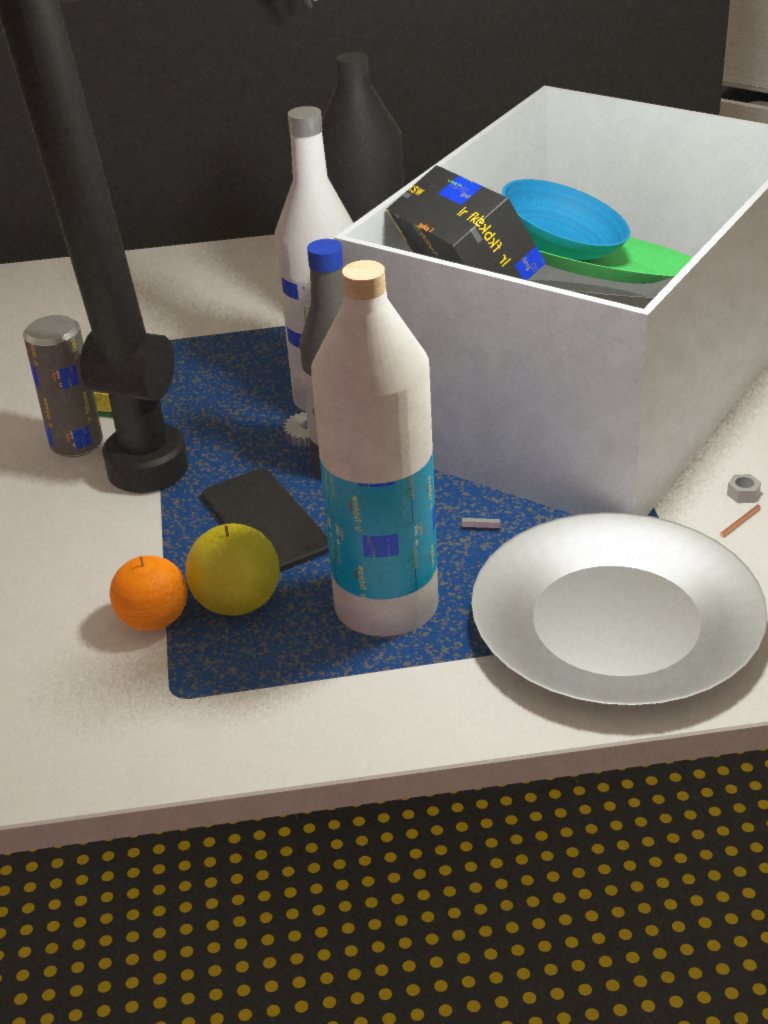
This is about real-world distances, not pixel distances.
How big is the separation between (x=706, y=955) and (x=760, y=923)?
0.084 m

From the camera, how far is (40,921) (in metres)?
1.762

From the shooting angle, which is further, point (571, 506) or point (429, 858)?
point (429, 858)

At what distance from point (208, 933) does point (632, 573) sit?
0.828 m

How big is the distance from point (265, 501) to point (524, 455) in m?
0.241

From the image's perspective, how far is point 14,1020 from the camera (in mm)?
1652

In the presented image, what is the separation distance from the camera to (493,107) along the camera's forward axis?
5.815 ft

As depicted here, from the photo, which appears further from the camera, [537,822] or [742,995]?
[537,822]

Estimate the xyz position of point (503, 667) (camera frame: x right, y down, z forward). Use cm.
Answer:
(9.5, 12.3, 112.2)

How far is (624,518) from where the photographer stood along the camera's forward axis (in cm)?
123.1

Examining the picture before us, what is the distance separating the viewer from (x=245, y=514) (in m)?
1.287

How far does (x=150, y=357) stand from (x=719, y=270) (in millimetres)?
507

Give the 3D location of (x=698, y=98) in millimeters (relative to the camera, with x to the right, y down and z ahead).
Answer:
(401, -527, 1801)

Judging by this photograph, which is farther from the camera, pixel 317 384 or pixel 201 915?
pixel 201 915

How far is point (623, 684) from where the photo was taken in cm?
108.7

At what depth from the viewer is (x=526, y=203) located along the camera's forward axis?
4.529 ft

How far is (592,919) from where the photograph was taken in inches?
67.76
